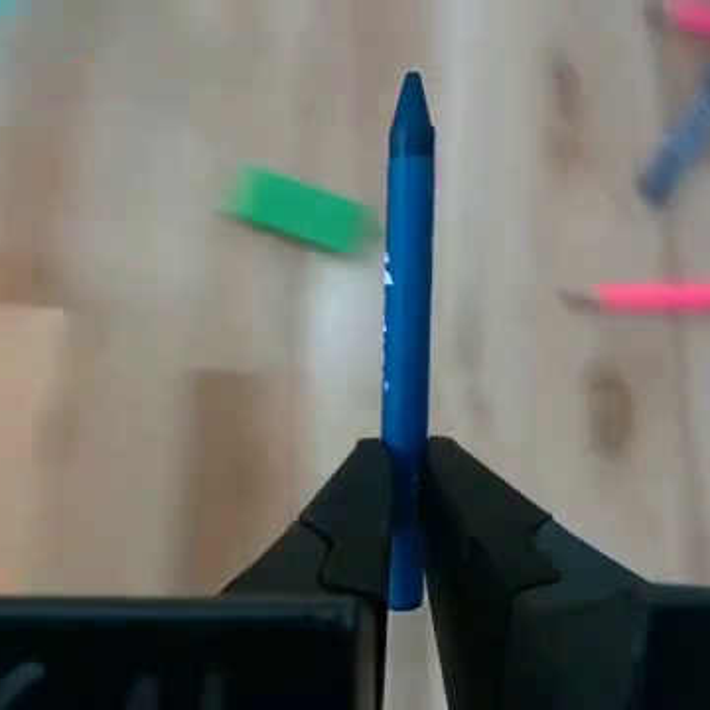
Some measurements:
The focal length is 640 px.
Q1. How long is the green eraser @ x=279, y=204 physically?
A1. 54mm

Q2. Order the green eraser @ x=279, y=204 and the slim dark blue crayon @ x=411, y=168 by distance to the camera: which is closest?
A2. the slim dark blue crayon

